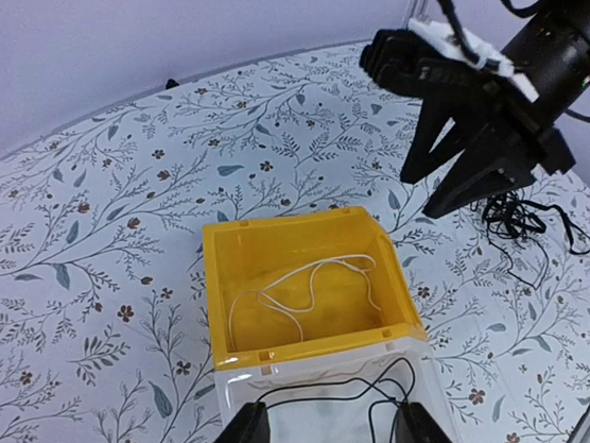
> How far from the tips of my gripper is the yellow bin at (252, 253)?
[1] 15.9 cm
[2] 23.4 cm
[2] 23.4 cm
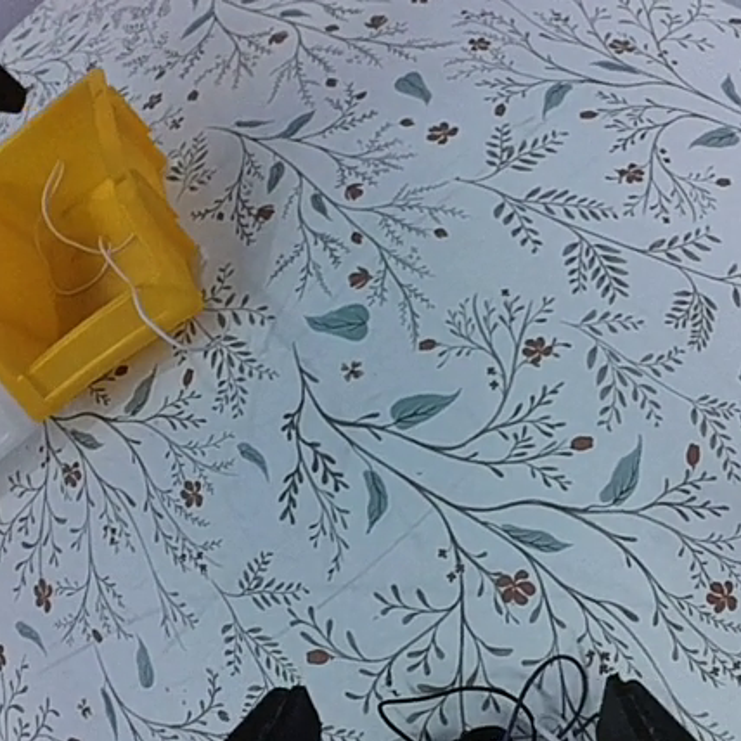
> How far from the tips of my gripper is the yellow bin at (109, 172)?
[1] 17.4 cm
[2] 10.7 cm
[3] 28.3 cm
[3] 28.3 cm
